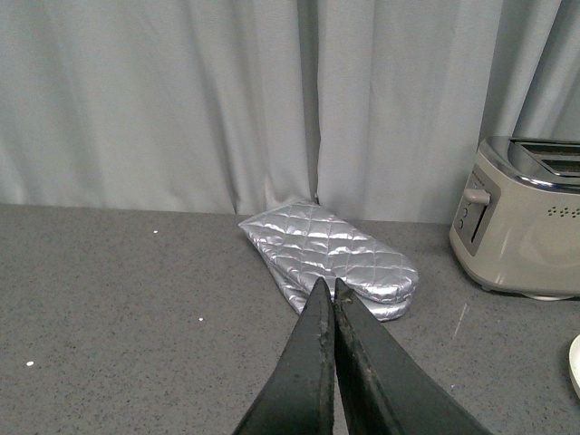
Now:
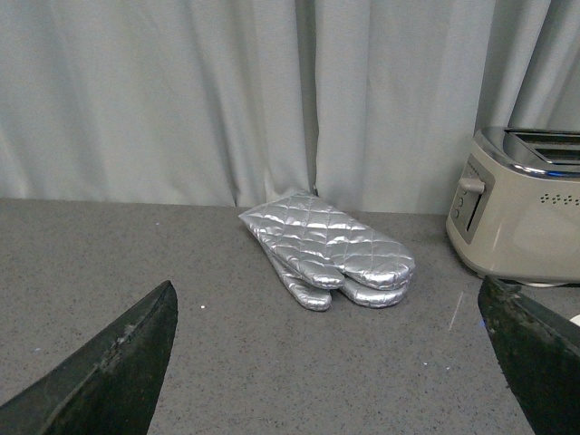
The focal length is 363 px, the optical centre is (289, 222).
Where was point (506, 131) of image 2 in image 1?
[511, 141]
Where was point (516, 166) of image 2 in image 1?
[522, 178]
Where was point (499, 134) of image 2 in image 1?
[504, 144]
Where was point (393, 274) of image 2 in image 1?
[396, 287]
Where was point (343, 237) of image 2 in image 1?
[344, 248]
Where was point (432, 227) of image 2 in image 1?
[435, 237]
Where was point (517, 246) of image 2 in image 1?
[523, 258]
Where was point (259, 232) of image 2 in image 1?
[259, 242]
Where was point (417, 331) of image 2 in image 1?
[420, 346]
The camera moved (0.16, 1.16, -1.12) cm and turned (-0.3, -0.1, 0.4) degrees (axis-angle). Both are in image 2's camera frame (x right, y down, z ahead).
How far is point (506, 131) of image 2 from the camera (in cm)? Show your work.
Same point in image 1: (511, 141)
Lens distortion: small
With the camera's turn undone = (511, 141) rotated by (0.3, 0.1, -0.4) degrees = (512, 137)
Parallax in x = 512 - 506 = 6 px, too small to triangulate
Depth ≈ 53.1 cm
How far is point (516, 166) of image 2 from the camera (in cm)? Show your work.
Same point in image 1: (522, 178)
Lens distortion: small
With the camera's turn undone = (522, 178) rotated by (0.3, 0.1, -0.4) degrees = (523, 174)
Parallax in y = 174 - 166 = 8 px, too small to triangulate
Depth ≈ 43.9 cm
